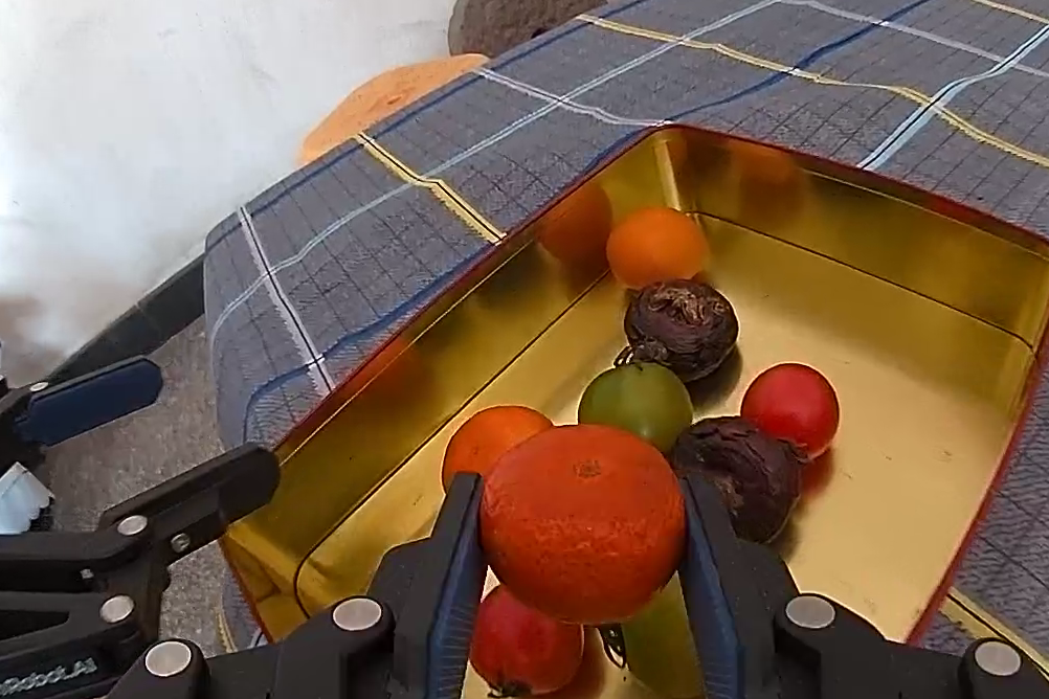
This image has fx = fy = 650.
(1) how wide the orange fruit located at <581, 510> is, in cm? Tell me briefly.
Solution: Around 3.4 cm across.
(2) What's the camera depth reading for the orange fruit located at <581, 510>, in cm? Tell me briefly.
Solution: About 10.1 cm.
